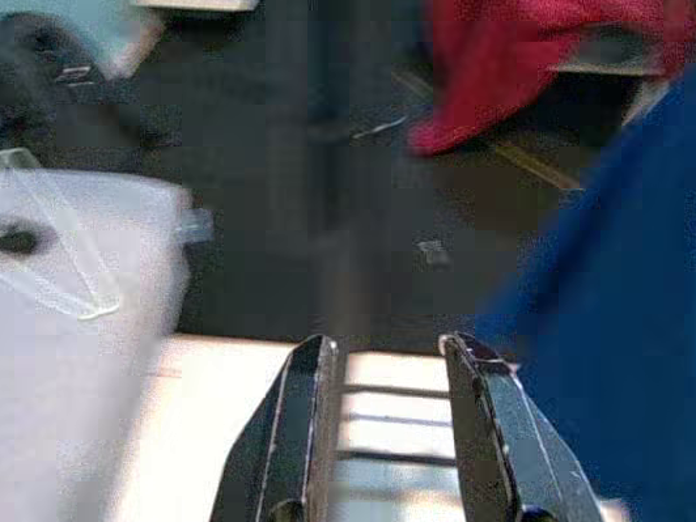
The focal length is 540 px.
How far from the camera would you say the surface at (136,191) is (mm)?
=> 827 mm
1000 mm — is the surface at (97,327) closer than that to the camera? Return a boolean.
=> True
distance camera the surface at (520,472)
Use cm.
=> 7.3 cm
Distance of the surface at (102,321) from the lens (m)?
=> 0.664 m
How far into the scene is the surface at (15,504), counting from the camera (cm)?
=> 52.6 cm
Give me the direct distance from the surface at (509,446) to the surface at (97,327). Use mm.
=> 673 mm
